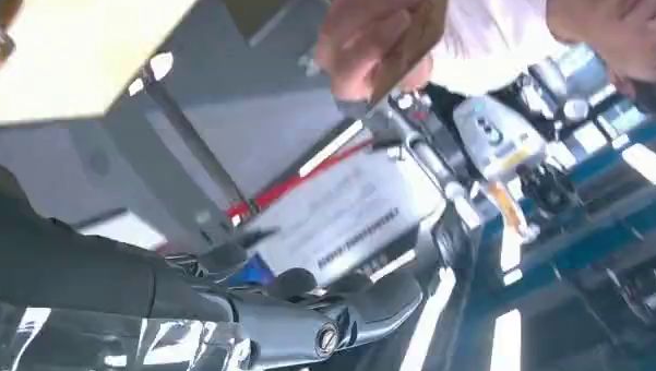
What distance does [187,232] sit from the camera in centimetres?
143.9

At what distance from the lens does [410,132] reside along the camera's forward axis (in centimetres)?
218.0

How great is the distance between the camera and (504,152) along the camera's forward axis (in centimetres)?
196.9

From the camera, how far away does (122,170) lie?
147.9 cm

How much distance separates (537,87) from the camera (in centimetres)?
197.7

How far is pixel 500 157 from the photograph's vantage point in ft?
6.49

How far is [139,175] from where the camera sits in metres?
1.46
